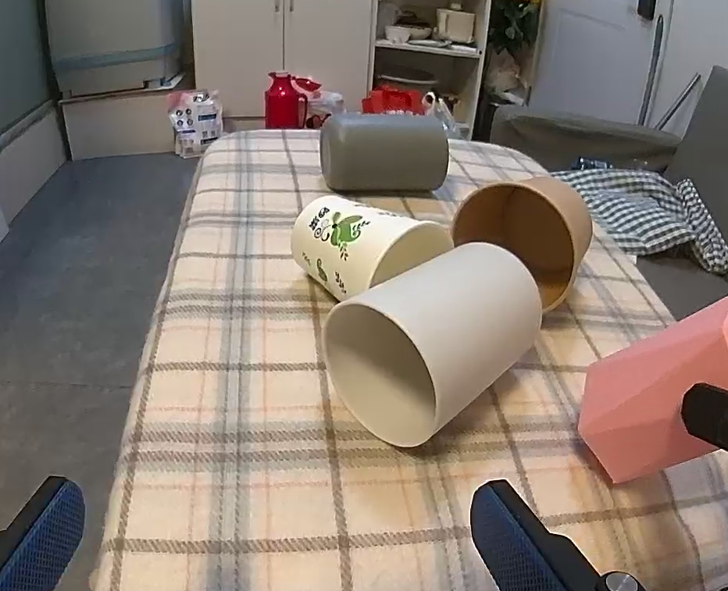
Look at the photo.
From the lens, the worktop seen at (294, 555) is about 17.0 cm away.
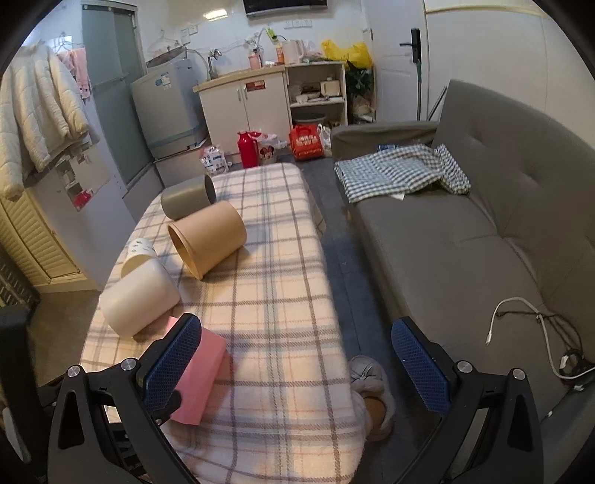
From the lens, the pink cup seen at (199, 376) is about 17.2 cm away.
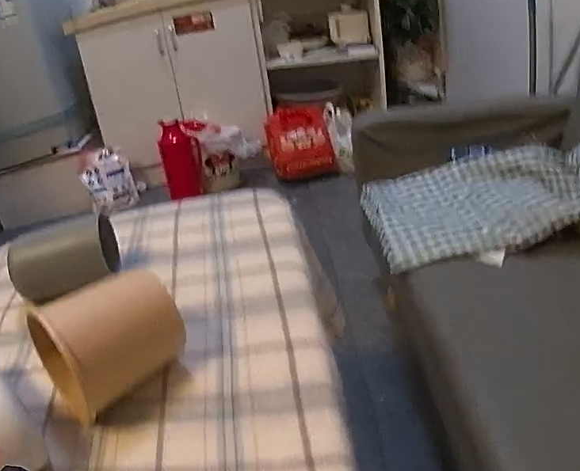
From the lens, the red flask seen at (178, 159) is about 170.0 cm away.
